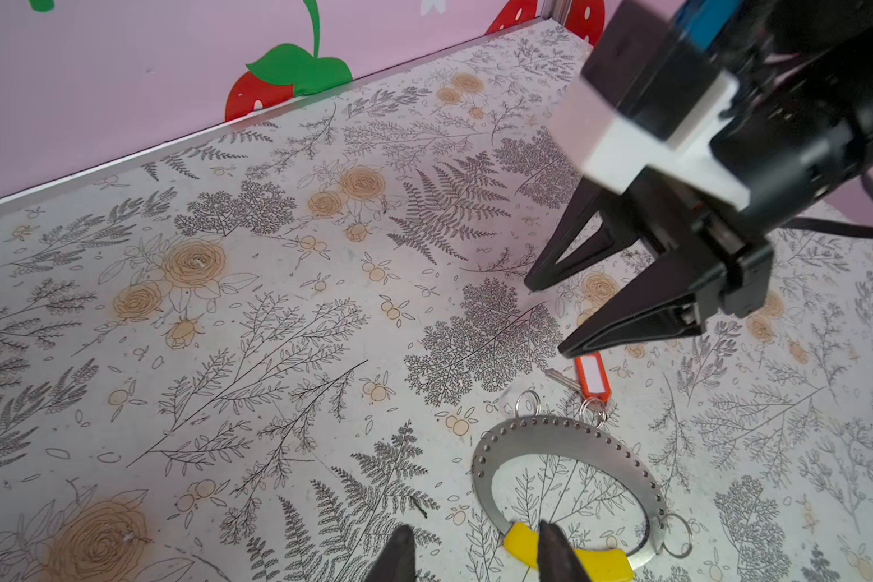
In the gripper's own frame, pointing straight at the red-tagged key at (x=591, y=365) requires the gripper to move down.
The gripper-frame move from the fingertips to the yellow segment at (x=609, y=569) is 8.2 centimeters to the right, 14.0 centimeters down and 8.3 centimeters forward.
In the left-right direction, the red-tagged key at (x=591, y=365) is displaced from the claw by 9.2 centimeters to the right.
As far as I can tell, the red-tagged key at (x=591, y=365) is 29.9 centimeters from the camera.
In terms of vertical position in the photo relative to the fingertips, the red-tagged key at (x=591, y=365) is further up.
